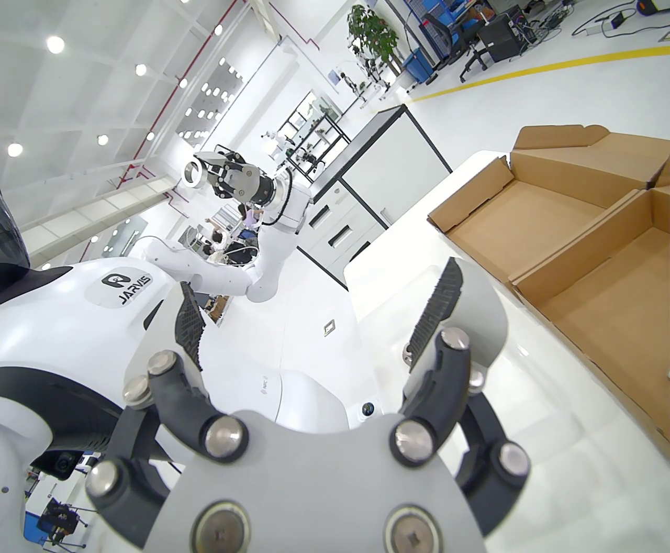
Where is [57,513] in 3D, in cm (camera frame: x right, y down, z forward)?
(-298.4, 280.3, 251.1)

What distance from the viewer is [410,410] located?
0.062 meters

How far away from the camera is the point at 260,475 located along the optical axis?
51mm

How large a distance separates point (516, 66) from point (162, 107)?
6.129 meters

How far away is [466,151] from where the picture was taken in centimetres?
215.8

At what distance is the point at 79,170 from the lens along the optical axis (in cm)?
447.1

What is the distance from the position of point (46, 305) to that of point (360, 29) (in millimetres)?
5616

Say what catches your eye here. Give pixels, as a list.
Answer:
- ring [194, 173]

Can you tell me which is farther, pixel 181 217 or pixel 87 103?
pixel 181 217

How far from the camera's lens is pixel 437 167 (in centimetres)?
103.8

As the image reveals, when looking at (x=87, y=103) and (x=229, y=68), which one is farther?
(x=229, y=68)

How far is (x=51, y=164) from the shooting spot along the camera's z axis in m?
3.886

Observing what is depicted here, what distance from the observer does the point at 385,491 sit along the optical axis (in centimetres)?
4.8

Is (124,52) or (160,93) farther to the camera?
(160,93)

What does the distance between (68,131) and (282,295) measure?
4.306m

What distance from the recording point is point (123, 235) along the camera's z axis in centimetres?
576.4

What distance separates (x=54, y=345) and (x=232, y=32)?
6456mm

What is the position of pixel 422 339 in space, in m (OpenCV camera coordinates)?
(0.036, 0.024, 0.087)
